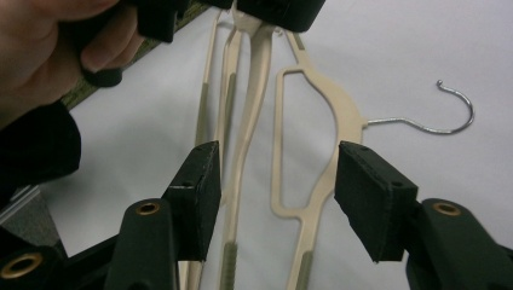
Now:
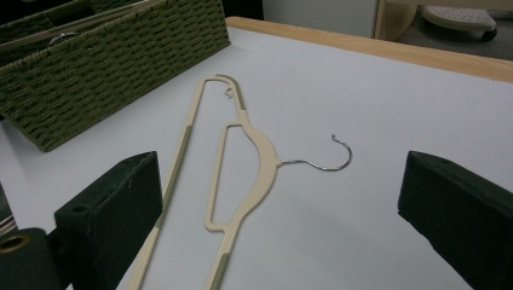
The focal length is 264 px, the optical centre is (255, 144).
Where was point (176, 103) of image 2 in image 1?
[210, 44]
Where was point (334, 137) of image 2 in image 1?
[441, 84]
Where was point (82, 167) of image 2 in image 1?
[108, 129]
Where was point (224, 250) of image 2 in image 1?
[305, 247]
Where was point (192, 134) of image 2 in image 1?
[237, 85]
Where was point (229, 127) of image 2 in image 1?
[285, 74]
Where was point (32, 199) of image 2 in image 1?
hidden
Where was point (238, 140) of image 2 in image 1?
[301, 92]
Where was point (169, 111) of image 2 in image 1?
[204, 56]
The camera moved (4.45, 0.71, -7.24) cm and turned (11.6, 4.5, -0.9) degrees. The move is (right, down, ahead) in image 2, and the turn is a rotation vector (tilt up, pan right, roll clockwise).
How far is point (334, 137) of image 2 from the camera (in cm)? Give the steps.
In image 1: (441, 84)
Lens distortion: small
With the camera's turn undone = (441, 84) rotated by (-11.6, -4.5, 0.9) degrees = (408, 143)
Parallax in x = 408 - 334 = 74 px
Pixels from centre = 408 - 255 = 153 px
Depth = (focal length * move right - pixels from centre * move ahead) / parallax = (264 * 4.45 - 153 * (-7.24)) / 74 = (1174.8 - (-1107.72)) / 74 = 2282.52 / 74 = 30.8 cm
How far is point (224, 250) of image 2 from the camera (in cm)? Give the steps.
In image 1: (305, 247)
Lens distortion: small
With the camera's turn undone = (305, 247) rotated by (-11.6, -4.5, 0.9) degrees = (286, 314)
Parallax in y = 314 - 250 = 64 px
Pixels from centre = 314 - 144 = 170 px
Depth = (focal length * move down - pixels from centre * move ahead) / parallax = (264 * 0.71 - 170 * (-7.24)) / 64 = (187.44 - (-1230.8)) / 64 = 1418.24 / 64 = 22.2 cm
